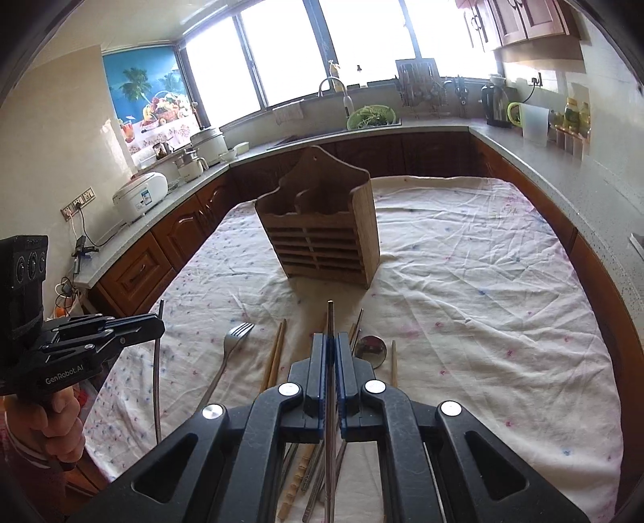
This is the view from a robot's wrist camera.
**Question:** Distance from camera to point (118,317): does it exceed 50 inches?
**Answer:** No

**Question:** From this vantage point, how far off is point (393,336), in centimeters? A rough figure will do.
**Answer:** It's roughly 27 centimeters from the lens.

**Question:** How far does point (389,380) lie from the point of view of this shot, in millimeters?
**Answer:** I'd say 231 millimeters.

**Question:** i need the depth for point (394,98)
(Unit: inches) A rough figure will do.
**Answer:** Approximately 52 inches.

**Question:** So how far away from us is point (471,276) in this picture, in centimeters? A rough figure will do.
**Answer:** About 30 centimeters from the camera.

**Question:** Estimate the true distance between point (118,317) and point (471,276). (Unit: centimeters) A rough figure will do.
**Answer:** Just about 120 centimeters.

